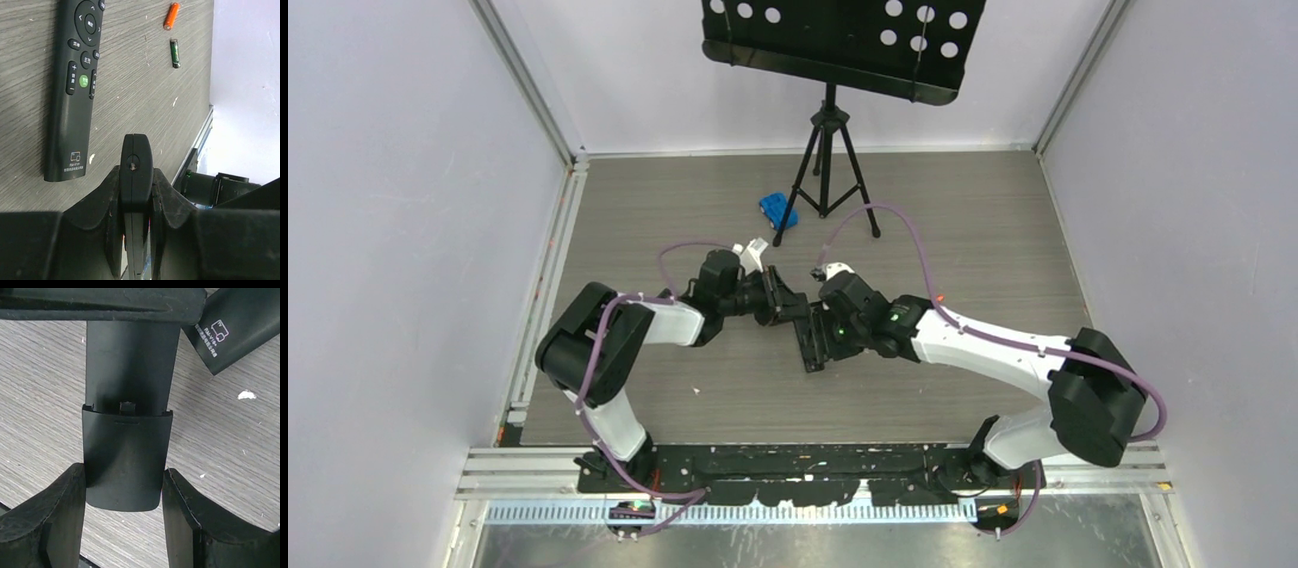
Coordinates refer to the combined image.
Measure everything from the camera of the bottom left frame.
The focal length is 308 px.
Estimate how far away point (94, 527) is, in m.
0.264
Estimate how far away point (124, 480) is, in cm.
14.1
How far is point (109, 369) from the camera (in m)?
0.123
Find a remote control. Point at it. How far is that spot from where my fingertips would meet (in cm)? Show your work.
Where the fingertips would meet: at (124, 473), depth: about 14.9 cm
Remote control: at (130, 367), depth: about 12.1 cm
Ahead = object depth - fingertip depth = 12.1 - 14.9 = -2.8 cm
Right of the fingertips: about 0.3 cm
Down from the fingertips: about -4.5 cm
Distance = sqrt(ahead^2 + right^2 + down^2) = sqrt((-2.8)^2 + 0.3^2 + (-4.5)^2) = 5.3 cm
